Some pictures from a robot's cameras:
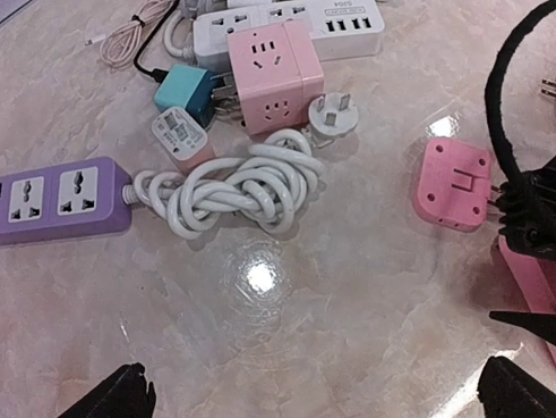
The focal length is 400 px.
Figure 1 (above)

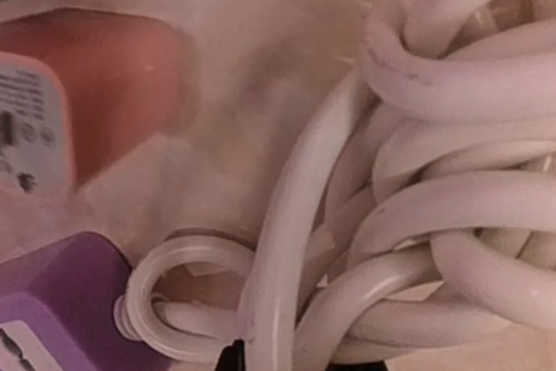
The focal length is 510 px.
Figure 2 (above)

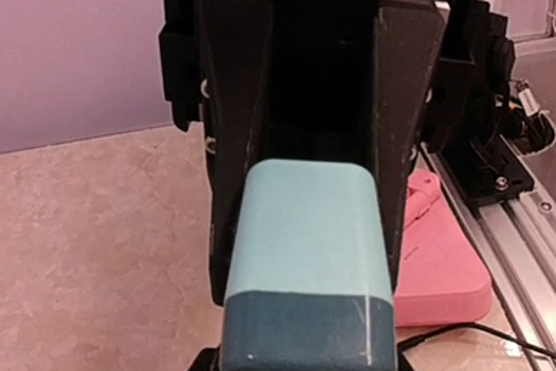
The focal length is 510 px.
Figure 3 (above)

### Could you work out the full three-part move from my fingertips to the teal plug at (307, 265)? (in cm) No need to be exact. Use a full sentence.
My fingers reach the teal plug at (307, 265) once I move 0 cm to the right, 3 cm up and 0 cm back.

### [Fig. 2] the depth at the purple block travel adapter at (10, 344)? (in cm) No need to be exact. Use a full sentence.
The depth of the purple block travel adapter at (10, 344) is 12 cm.

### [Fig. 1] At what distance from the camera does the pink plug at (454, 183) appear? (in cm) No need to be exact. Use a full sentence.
The z-distance from the camera to the pink plug at (454, 183) is 28 cm.

